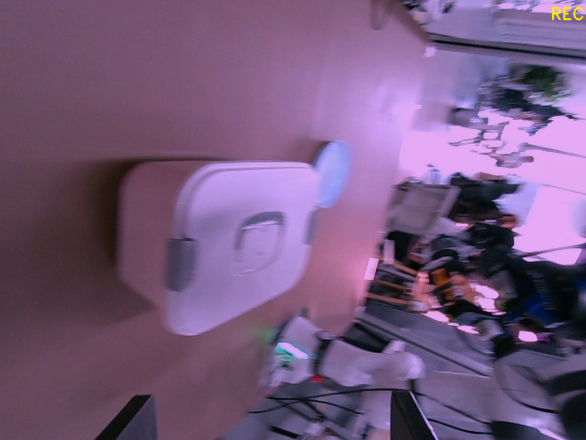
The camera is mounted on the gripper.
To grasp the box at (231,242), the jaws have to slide left.
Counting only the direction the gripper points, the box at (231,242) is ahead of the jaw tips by 381 mm.
